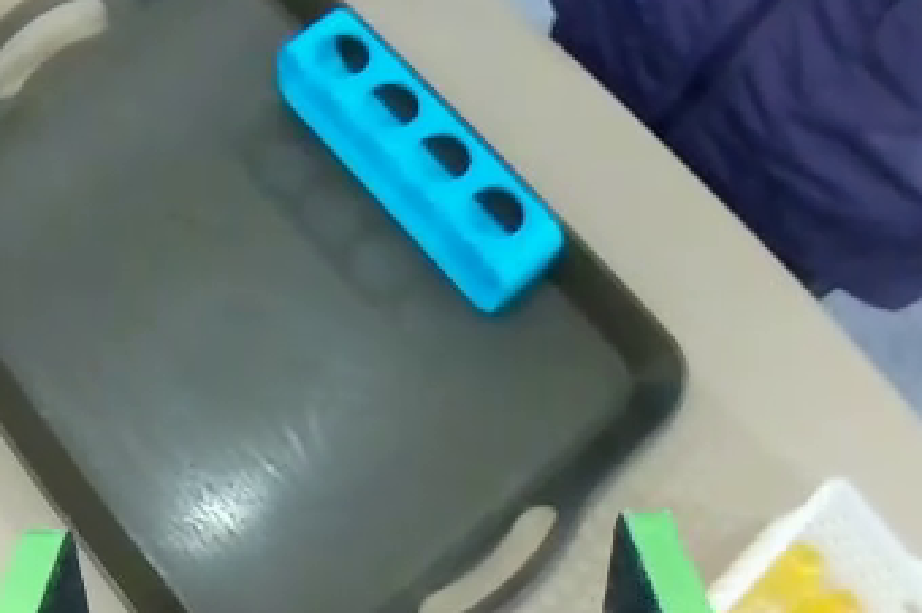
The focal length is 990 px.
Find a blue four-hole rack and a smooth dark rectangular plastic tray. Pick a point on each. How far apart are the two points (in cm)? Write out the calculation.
Blue four-hole rack: pixel (418, 158), depth ≈ 48.2 cm
Smooth dark rectangular plastic tray: pixel (142, 413), depth ≈ 49.0 cm
Gap across the image ≈ 18.8 cm
Depth gap = 49.0 − 48.2 = 0.8 cm
Total distance = √(gap across the image² + depth gap²) = √(18.8² + 0.8²) = 18.8 cm
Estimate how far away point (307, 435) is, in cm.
48.4
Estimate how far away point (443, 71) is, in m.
0.558
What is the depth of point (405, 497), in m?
0.474
